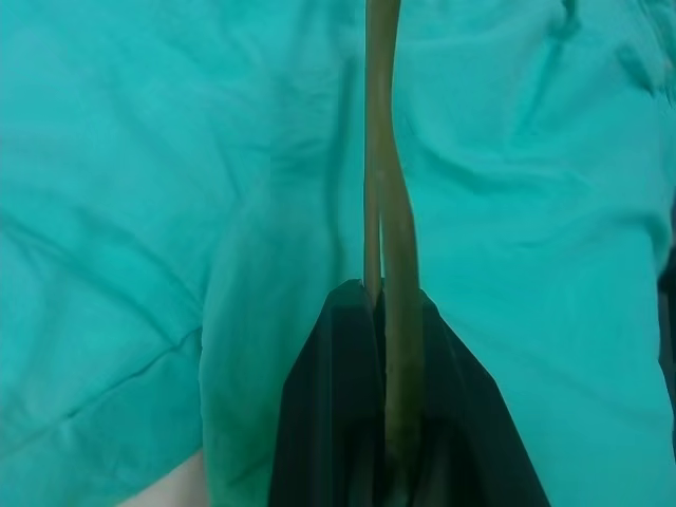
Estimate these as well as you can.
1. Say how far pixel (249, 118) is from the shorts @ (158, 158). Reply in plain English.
Just about 38 mm.
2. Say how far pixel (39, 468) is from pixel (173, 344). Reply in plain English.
Just about 47 mm.
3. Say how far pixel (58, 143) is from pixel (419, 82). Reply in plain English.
Just about 141 mm.
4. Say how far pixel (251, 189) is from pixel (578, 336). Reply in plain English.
Just about 123 mm.
